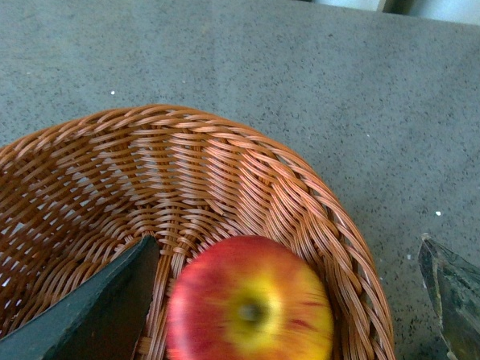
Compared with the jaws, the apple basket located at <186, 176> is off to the left.
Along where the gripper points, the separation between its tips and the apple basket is 4 inches.
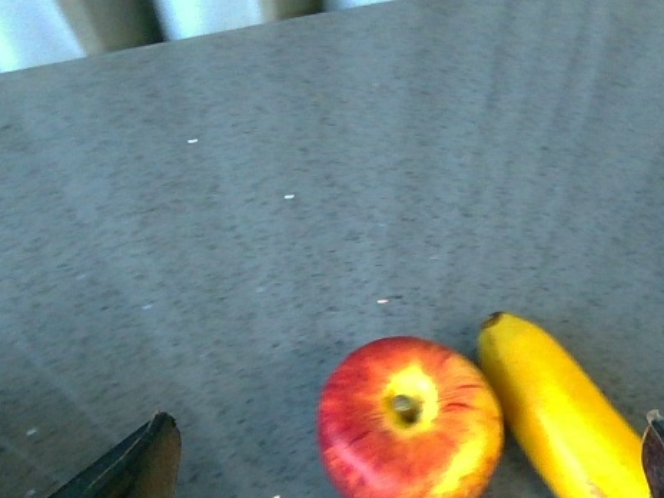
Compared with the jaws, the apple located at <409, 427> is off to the right.
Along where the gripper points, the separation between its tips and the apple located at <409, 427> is 3 inches.
